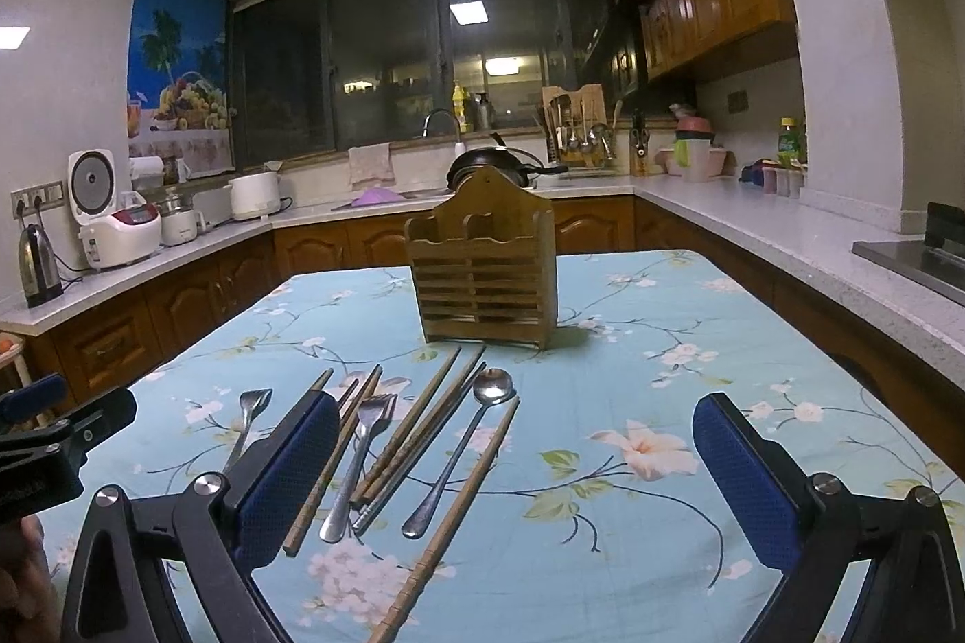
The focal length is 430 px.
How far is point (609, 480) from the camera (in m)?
0.239
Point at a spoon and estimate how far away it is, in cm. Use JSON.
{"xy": [464, 438], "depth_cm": 29.6}
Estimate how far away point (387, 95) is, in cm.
205.4
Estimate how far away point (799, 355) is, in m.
0.338
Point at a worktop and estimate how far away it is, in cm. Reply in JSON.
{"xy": [814, 247], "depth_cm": 50.2}
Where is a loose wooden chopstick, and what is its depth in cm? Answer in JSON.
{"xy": [444, 528], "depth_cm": 21.2}
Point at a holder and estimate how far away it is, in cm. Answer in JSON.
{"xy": [481, 273], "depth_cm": 42.9}
